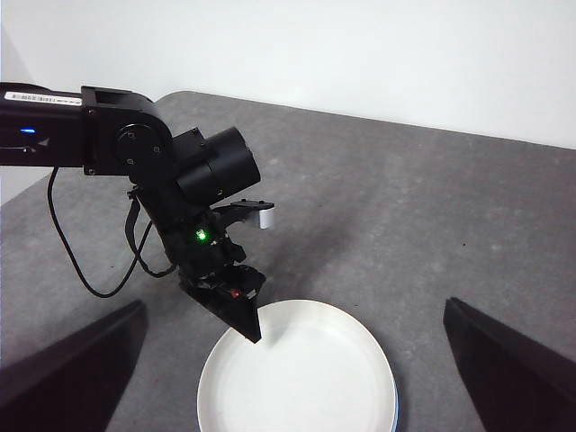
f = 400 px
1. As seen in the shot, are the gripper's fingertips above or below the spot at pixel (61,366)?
above
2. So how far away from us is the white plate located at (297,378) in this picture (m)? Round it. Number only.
0.45
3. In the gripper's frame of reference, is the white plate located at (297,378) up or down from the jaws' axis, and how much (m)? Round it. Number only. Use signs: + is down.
0.26
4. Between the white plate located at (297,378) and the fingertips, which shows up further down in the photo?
the white plate located at (297,378)
